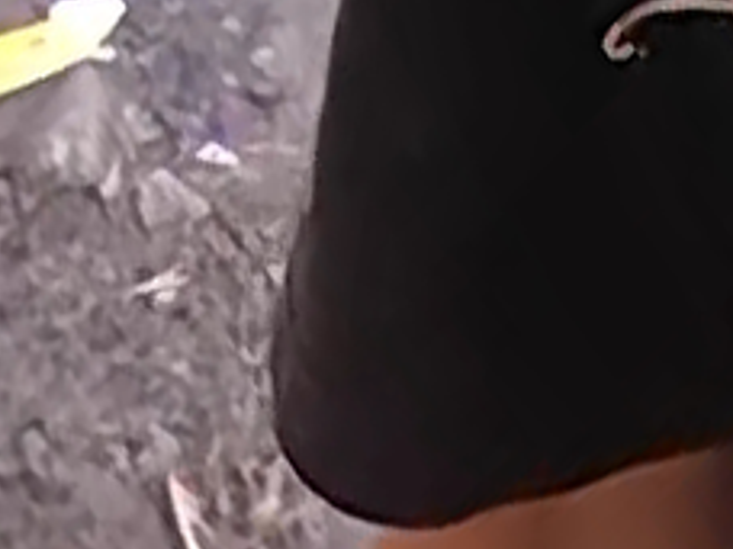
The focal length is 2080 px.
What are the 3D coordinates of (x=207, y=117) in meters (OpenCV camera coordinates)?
(-0.080, -0.079, 1.056)

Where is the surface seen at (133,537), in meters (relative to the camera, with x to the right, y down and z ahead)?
(-0.102, 0.115, 0.903)

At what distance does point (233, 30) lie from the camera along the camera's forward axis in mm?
1097

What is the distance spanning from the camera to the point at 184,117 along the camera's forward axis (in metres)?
1.054

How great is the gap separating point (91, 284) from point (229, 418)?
102mm

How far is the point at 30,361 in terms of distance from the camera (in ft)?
3.141

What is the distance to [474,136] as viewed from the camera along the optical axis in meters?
0.326

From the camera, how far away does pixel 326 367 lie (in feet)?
1.199

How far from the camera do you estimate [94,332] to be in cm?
96.7

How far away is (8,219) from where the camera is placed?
3.312 ft

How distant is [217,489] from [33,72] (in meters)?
0.269

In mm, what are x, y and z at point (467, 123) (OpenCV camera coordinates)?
(16, -24, 325)

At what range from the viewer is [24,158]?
1024 mm

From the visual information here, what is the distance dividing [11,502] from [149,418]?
0.239 feet

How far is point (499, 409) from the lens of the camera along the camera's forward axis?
0.369 metres
